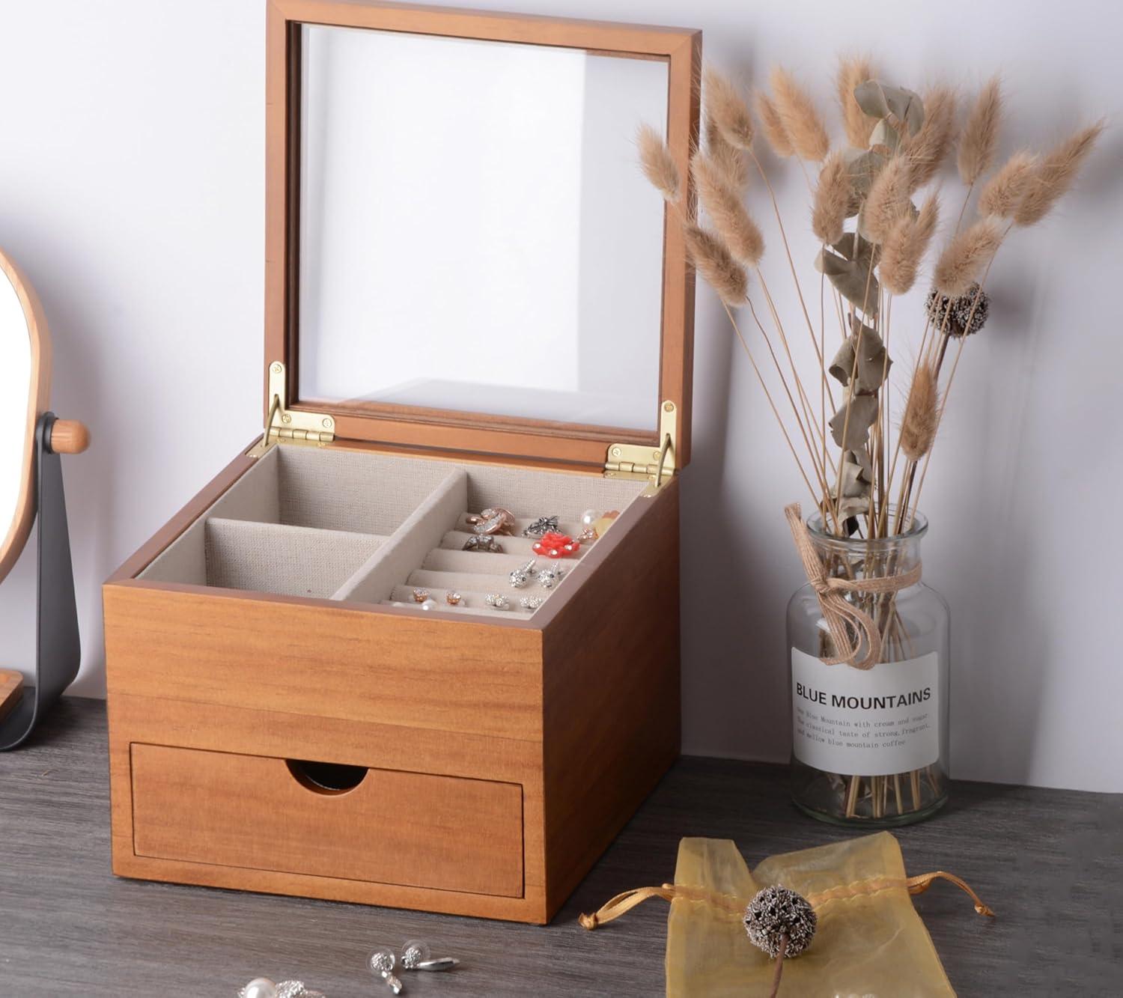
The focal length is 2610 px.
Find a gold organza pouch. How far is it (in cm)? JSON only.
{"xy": [844, 916], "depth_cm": 109.7}
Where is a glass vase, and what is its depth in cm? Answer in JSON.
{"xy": [875, 704], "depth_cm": 117.0}
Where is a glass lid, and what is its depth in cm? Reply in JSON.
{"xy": [478, 229], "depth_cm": 122.7}
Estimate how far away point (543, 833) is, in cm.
109.0
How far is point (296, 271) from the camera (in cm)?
124.9
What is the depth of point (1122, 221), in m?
1.15
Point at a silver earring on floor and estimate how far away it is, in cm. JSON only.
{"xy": [278, 989], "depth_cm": 105.1}
